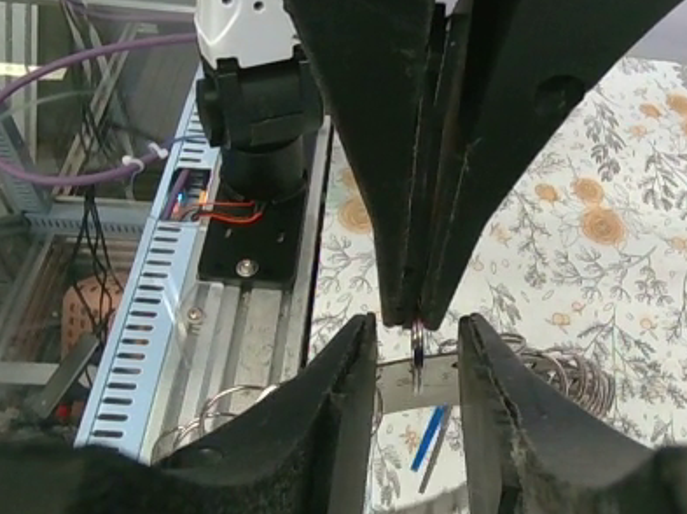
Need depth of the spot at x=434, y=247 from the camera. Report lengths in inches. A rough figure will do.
5

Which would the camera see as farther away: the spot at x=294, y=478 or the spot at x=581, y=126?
spot at x=581, y=126

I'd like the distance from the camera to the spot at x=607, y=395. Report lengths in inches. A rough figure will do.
18

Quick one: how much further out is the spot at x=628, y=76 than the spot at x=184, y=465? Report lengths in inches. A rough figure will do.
24

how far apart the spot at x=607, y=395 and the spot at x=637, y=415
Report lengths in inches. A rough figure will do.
1

